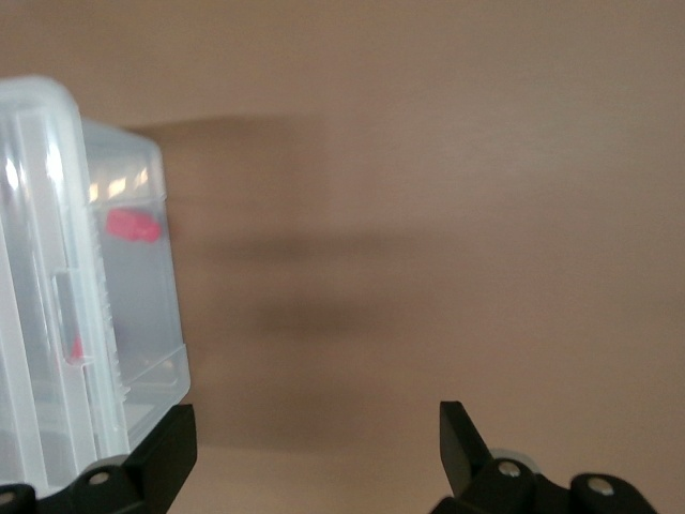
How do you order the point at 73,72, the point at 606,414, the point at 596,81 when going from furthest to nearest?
the point at 73,72 → the point at 606,414 → the point at 596,81

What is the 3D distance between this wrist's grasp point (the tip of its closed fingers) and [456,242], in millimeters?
328

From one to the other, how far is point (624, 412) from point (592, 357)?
72mm

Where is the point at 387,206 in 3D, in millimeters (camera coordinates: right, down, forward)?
(48, -58, 461)

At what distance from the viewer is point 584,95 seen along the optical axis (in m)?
0.408

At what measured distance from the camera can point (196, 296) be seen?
524mm

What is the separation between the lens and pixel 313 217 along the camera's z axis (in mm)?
480

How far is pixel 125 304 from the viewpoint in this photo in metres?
0.465

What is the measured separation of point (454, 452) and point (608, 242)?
38.9 centimetres

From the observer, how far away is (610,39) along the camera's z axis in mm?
396

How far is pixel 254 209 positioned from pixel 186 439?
37.4cm

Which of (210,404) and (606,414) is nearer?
(606,414)

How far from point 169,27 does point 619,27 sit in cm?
47.5

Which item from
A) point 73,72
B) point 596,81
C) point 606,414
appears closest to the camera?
point 596,81

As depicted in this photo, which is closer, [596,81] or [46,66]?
[596,81]

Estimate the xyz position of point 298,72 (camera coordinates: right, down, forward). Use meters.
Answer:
(-0.052, -0.206, 0.456)

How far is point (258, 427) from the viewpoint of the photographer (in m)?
0.538

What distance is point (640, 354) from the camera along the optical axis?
435 mm

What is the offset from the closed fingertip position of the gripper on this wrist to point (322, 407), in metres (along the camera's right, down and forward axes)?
(-0.017, 0.126, 0.352)

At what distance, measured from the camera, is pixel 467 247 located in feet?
1.484

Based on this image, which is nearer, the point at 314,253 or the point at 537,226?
the point at 537,226

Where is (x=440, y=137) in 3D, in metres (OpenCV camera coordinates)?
(0.101, -0.129, 0.440)

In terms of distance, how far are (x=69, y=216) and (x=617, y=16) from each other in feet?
1.724

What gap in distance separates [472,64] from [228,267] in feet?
1.167

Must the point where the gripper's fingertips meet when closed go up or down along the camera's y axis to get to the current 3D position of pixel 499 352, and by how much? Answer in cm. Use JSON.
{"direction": "down", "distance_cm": 4.6}

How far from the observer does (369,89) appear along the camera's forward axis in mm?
445

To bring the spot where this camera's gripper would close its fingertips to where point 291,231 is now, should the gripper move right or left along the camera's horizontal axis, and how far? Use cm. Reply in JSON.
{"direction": "left", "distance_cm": 5.2}
